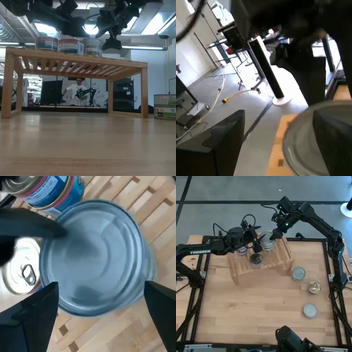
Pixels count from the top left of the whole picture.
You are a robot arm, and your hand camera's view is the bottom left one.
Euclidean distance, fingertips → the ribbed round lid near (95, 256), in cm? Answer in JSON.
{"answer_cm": 2.5}

